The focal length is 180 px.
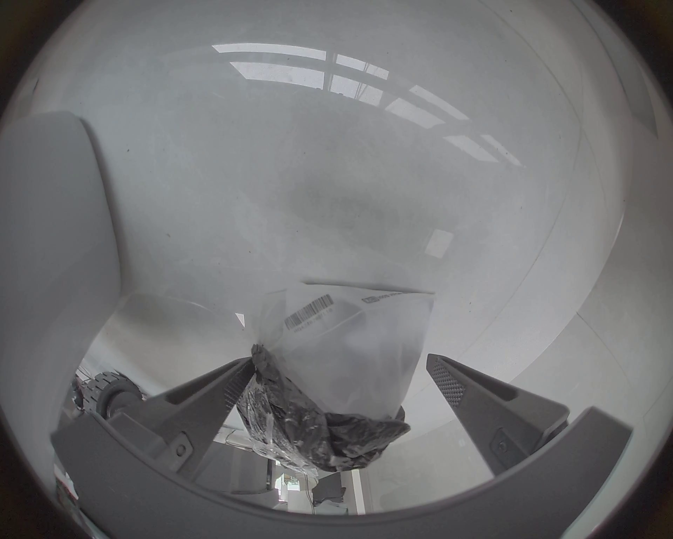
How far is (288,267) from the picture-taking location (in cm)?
10.8

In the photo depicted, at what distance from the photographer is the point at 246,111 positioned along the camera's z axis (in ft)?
0.224

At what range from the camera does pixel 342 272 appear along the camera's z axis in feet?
0.367

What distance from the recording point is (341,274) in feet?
0.366
